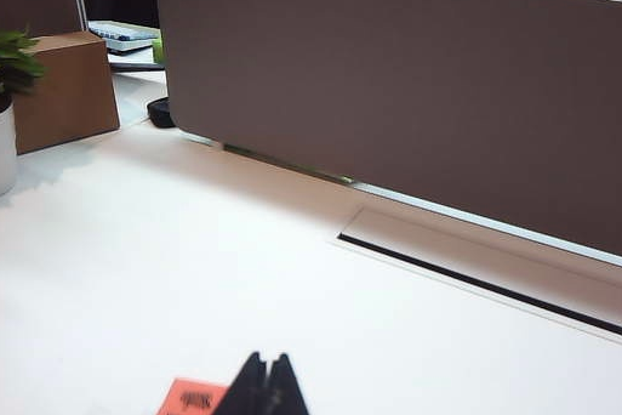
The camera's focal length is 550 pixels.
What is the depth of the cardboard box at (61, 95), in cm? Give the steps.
True span: about 18.9 cm
Endpoints: (51, 35), (70, 141)
Span in the image = sqrt((70 - 51)^2 + (141 - 35)^2) = 108 px
Distance from the camera = focal length * true span / span in the image = 550 * 18.9 / 108 = 96.2 cm
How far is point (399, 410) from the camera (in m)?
0.54
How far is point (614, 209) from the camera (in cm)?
70.2
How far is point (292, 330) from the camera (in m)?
0.63
